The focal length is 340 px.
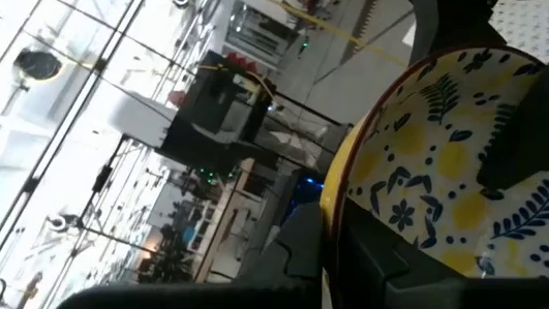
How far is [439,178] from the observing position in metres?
0.140

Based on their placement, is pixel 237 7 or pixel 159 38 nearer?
pixel 159 38

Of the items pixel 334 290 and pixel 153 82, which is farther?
pixel 153 82

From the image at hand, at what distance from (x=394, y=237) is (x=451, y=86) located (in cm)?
7.5

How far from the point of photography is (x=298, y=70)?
4859 mm

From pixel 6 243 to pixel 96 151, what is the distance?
1216 mm

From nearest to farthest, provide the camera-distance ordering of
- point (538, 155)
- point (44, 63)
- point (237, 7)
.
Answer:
point (538, 155) → point (44, 63) → point (237, 7)

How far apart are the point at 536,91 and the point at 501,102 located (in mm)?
16

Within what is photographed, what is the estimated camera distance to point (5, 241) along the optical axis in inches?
131.69

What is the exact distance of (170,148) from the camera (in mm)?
2889

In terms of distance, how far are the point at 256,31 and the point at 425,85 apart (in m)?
4.933

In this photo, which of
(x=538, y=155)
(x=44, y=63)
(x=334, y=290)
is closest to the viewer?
(x=334, y=290)

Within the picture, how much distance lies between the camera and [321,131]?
11.116 feet

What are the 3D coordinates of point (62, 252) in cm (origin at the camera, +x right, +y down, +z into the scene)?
(-214.1, 99.4, 348.3)

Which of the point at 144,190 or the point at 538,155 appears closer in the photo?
the point at 538,155

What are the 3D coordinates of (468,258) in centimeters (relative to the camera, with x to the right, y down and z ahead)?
(8.4, 4.5, 14.0)

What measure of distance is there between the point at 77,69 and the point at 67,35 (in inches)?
13.71

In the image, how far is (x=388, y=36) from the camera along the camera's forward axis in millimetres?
3220

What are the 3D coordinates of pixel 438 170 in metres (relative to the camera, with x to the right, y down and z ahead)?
(0.070, 0.007, 0.139)

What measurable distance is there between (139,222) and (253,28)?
2.981 metres

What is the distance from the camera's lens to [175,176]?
3.429 meters

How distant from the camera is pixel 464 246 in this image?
5.56 inches

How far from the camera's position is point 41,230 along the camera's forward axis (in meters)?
3.440
